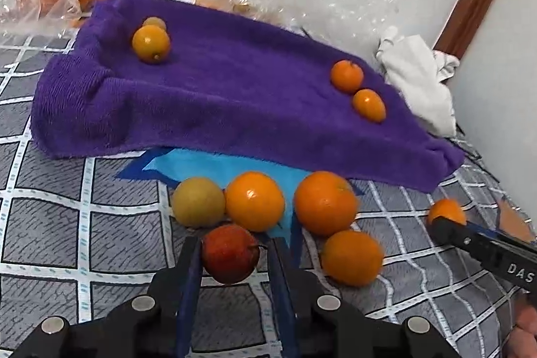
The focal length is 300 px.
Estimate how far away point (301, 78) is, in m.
0.328
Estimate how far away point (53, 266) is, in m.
0.108
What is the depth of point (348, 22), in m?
0.448
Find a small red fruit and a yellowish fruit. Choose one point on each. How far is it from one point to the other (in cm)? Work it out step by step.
Small red fruit: at (230, 253), depth ≈ 10.9 cm
Yellowish fruit: at (199, 202), depth ≈ 14.3 cm
Offset across the image ≈ 2.2 cm
Depth offset = 14.3 − 10.9 = 3.4 cm
Distance = √(offset across the image² + depth offset²) = √(2.2² + 3.4²) = 4.0 cm
